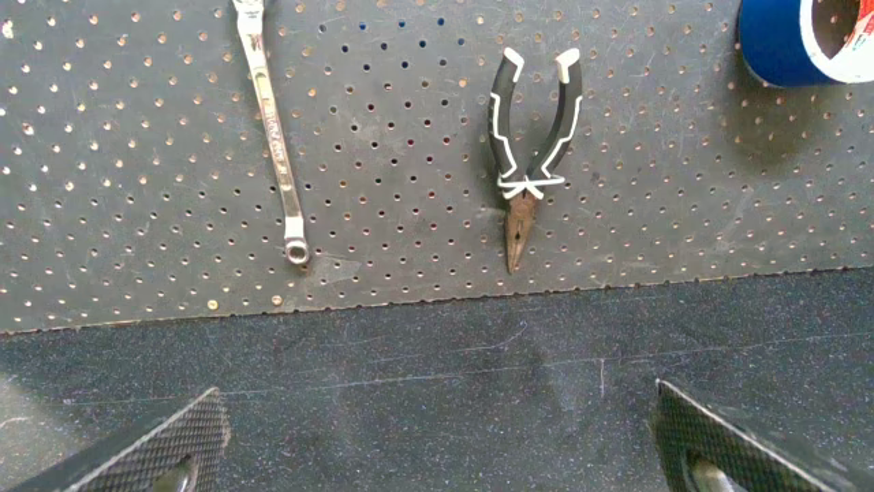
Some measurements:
> Could you work out how far sideways the hand has to go to line up with the pliers at (520,179)? Report lengths in centimeters.
Right 5.3 centimeters.
> Given the gripper's current pointing direction, how far ahead of the fingertips is the wrench at (247,22)? Report lengths in centimeters.
22.2 centimeters.
> Tell me whether the jaws would still fall short of the pliers at (520,179) once pushed 10 centimeters along their axis.
Yep.
> Tell me how to nudge the arm so it's aiming right at the tape roll at (806,36). Report lengths in centimeters.
Right 21.0 centimeters, then up 7.0 centimeters.
> Estimate the camera's range to the tape roll at (806,36). Report lengths in centimeters.
26.1 centimeters.
> To aim at the wrench at (247,22), where should the TCP go, across and up or down? Report lengths in centimeters.
Left 12.4 centimeters, then up 7.7 centimeters.
> How much reach is still needed along the approach axis to get level with the pegboard at (714,168)? Report lengths in centimeters.
27.3 centimeters.
